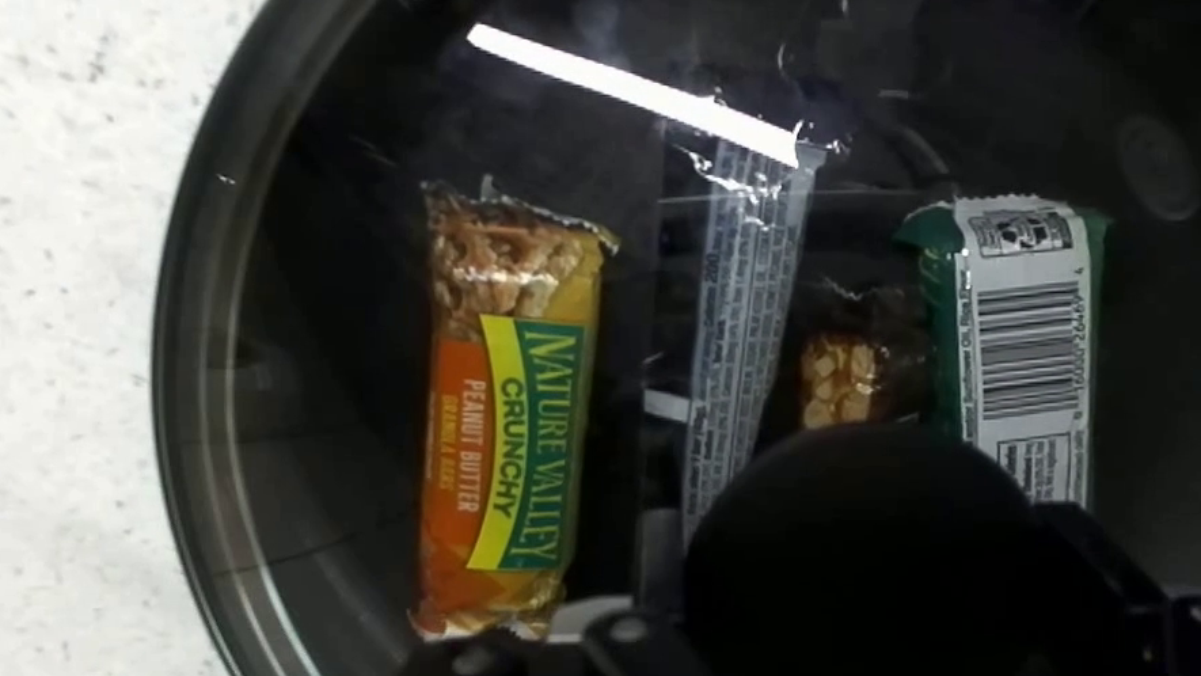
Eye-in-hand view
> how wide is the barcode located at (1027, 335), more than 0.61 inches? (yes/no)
yes
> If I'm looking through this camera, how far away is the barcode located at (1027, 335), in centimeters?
24.4 centimeters
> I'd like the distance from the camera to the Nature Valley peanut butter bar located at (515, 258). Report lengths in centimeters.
23.6 centimeters
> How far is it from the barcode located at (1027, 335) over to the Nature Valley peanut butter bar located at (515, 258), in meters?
0.127 meters
